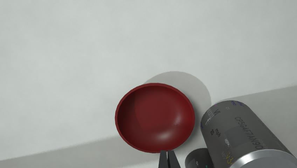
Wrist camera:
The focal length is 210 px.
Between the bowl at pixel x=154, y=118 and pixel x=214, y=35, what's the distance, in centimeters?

13.4 cm.

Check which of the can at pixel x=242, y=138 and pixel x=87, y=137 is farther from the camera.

Pixel x=87, y=137.

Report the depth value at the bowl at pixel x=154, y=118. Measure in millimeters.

292 mm.

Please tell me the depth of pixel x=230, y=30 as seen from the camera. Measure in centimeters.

25.1 cm.

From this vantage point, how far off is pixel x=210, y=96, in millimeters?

283 mm.

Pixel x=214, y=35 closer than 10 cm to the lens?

No.

